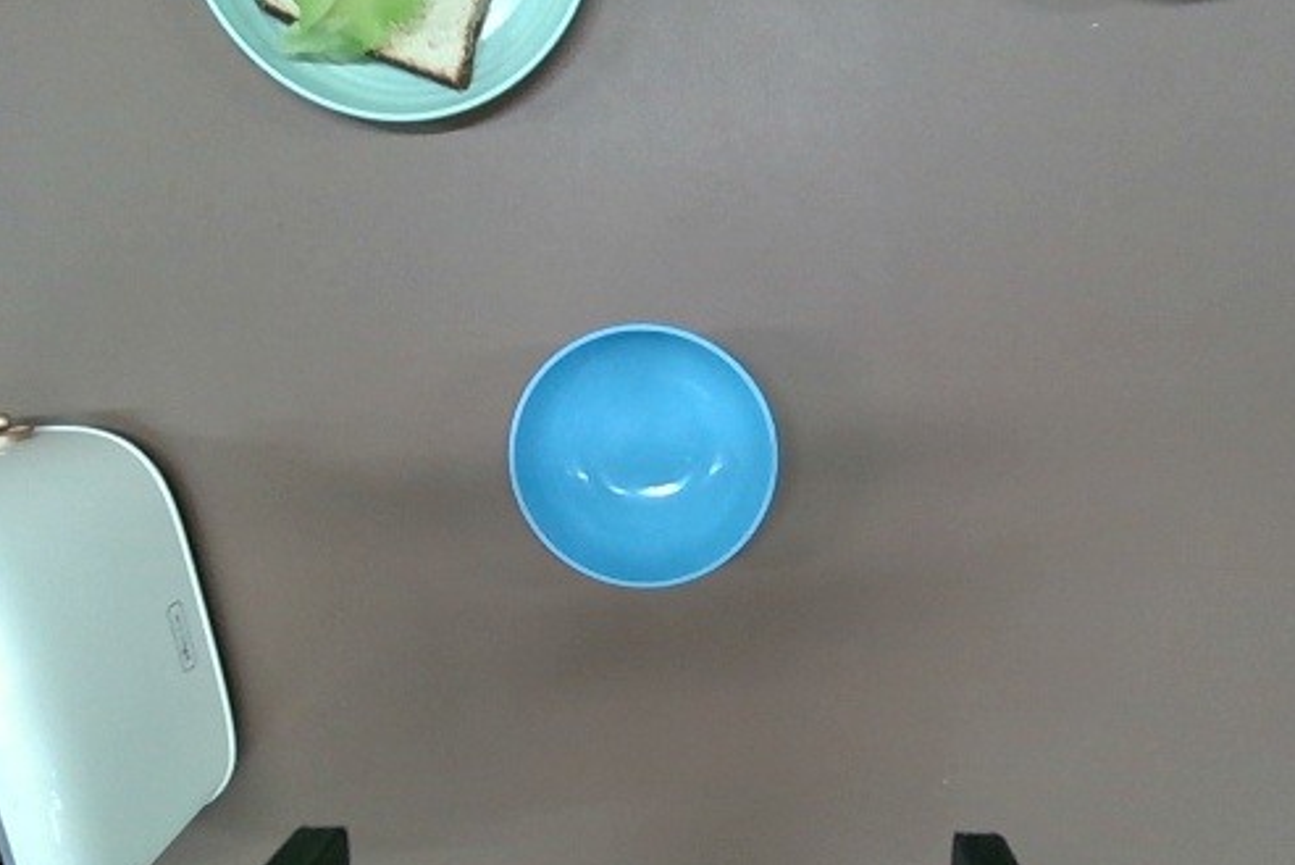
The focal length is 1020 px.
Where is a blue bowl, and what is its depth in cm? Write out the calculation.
Pixel: (644, 458)
Edges: (549, 362), (737, 549)
Apparent span = √((737 - 549)² + (549 - 362)²) = 265 px
Actual span ≈ 13.3 cm
Depth = focal length · actual span / apparent span = 1020 · 13.3 / 265 = 51.2 cm
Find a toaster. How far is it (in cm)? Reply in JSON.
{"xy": [48, 692], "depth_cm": 43.1}
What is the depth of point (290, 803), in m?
0.605
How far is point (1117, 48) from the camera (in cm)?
51.2
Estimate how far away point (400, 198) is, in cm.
52.6
